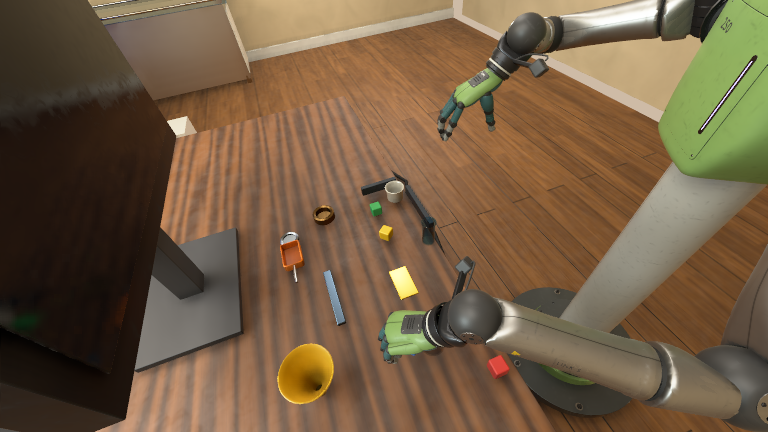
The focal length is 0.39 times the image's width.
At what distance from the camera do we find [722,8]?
0.587 m

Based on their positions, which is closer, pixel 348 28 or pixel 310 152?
pixel 310 152

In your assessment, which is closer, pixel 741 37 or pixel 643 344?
pixel 643 344

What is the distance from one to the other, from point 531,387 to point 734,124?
111.9 cm

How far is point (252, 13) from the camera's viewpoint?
3780 mm

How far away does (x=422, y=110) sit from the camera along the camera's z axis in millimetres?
2877

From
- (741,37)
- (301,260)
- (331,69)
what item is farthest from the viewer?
(331,69)

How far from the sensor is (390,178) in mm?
1042

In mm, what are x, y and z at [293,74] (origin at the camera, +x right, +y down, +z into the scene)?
(-1059, -1655, 3685)

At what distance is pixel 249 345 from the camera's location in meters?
0.746

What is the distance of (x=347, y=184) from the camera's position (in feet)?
3.649

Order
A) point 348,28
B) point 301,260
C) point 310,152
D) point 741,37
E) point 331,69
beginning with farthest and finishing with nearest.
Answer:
point 348,28 > point 331,69 > point 310,152 > point 301,260 > point 741,37

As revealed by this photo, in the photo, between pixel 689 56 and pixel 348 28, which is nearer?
pixel 689 56

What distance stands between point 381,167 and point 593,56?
2.972 meters

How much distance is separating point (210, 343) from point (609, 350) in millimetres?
784

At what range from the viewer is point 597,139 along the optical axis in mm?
2370

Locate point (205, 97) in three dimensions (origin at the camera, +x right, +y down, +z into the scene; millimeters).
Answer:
(-1961, -1302, 3462)

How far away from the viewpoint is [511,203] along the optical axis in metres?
2.001

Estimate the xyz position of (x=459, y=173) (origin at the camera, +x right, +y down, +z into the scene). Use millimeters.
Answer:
(537, -302, 2241)

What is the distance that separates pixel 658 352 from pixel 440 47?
413.9 cm

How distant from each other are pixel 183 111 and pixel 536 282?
3607 mm

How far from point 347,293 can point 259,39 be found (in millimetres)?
4256

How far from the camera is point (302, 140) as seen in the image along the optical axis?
133.1cm
